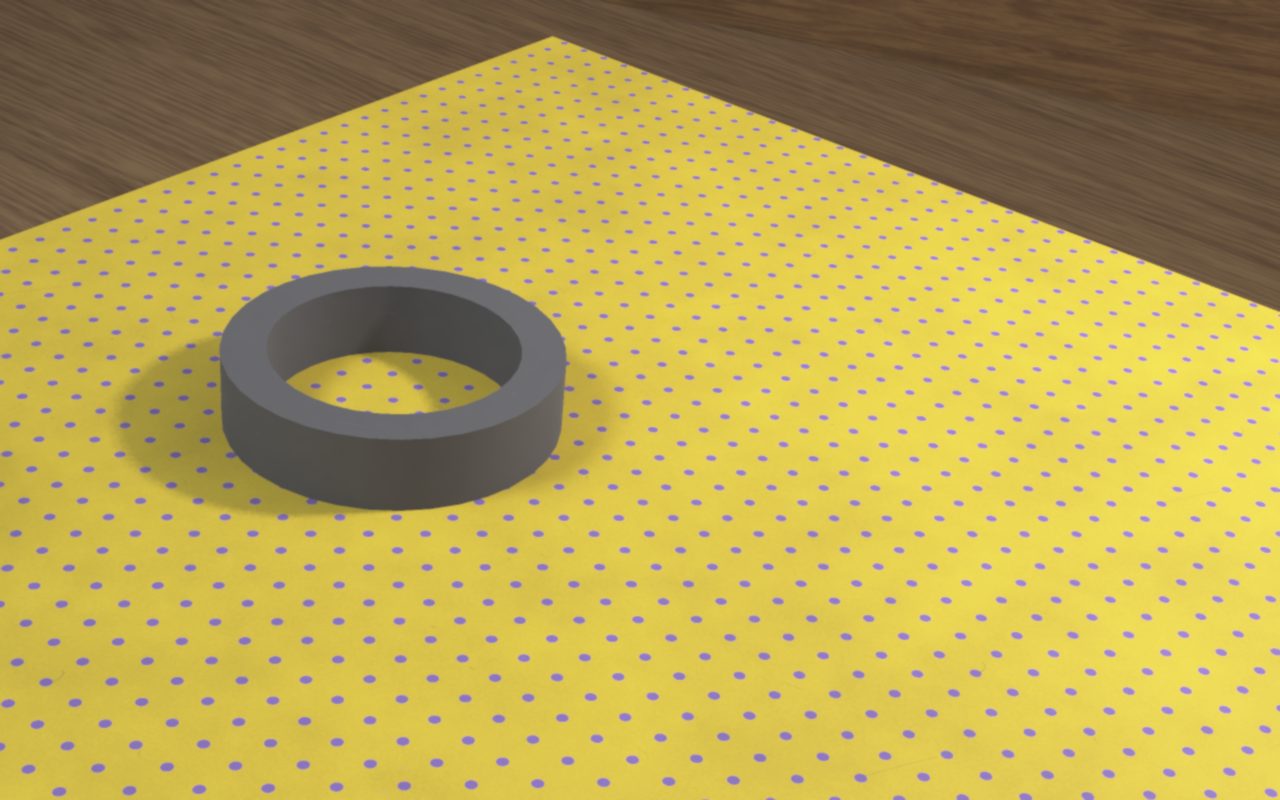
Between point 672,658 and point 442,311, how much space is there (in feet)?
0.536

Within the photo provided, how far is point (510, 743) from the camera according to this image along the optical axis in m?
0.496

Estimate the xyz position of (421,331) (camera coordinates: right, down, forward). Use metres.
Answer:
(-0.070, -0.022, 0.647)

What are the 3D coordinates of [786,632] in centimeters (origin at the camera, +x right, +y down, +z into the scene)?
(3.9, 6.2, 54.3)

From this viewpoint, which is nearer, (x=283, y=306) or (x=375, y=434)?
(x=375, y=434)

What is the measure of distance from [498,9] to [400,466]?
2658 millimetres

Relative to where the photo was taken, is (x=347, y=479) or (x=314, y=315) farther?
(x=314, y=315)

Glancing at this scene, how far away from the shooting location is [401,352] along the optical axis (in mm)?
652

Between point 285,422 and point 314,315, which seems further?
point 314,315

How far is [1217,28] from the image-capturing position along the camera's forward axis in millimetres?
2920

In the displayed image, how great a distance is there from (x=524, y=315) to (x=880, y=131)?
2294mm

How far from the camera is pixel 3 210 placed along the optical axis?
2.438 m

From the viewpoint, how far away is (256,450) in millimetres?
582

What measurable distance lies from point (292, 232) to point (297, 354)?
0.097 m

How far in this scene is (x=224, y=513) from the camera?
0.568 metres

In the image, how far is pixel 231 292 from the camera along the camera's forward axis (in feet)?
2.218

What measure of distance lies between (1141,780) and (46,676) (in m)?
0.272

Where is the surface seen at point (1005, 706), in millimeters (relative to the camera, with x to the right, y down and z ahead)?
(94, 79, 524)

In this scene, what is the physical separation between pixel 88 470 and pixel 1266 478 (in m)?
0.355

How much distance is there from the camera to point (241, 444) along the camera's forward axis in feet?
1.929

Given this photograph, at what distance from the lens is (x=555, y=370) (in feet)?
1.979
